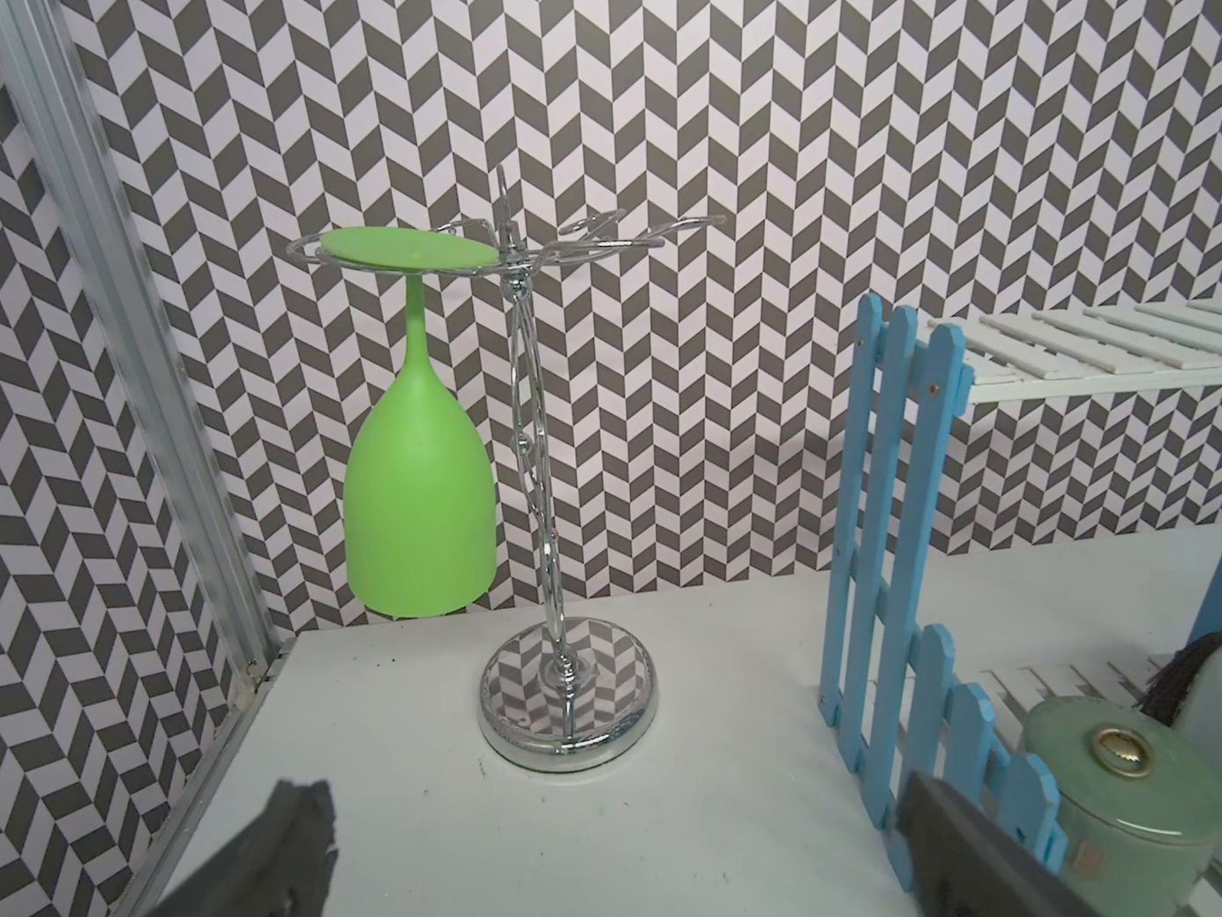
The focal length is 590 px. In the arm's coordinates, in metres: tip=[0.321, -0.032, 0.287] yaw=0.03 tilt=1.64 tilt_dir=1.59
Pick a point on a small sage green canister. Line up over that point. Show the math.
Small sage green canister: at (1144, 801)
Spot straight below the gripper: below the image
Offset right in the image ≈ 0.254 m
Offset up in the image ≈ 0.131 m
Image right, in the arm's axes = (cos(yaw), sin(yaw)) = (cos(0.03), sin(0.03)) = (1.000, 0.030)
Image up, in the arm's axes = (-sin(yaw), cos(yaw)) = (-0.030, 1.000)
Move = offset right × image right + offset up × image up = 0.254 × (1.000, 0.030) + 0.131 × (-0.030, 1.000) = (0.250, 0.139) m
Target = tip + move = (0.321, -0.032) + (0.250, 0.139) = (0.571, 0.107) m
Length of the move = √(0.250² + 0.139²) = 0.286 m
Lined up to begin with (within 0.02 m)? 0.286 ≥ 0.02, so no
